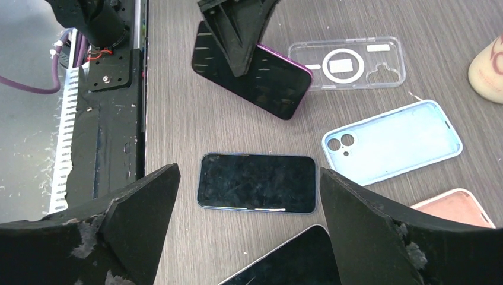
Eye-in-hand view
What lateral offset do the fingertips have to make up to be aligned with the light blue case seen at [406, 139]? Right 7.5 in.
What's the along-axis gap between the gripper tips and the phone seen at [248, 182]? 3.3 in.
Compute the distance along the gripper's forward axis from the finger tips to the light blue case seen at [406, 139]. 4.8 in.
